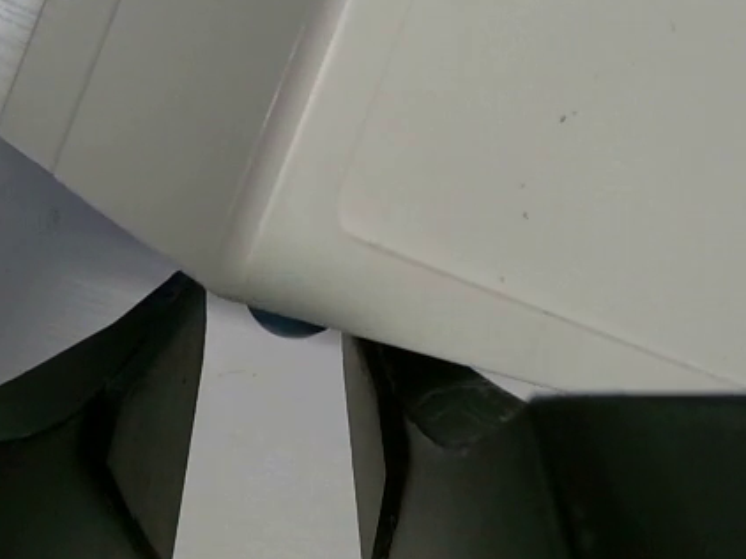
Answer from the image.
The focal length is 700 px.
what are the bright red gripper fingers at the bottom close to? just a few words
they're dark, not red, and near a pale plastic object
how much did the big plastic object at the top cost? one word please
unknown
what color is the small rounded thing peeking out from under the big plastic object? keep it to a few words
dark blue
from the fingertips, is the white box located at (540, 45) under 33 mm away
no
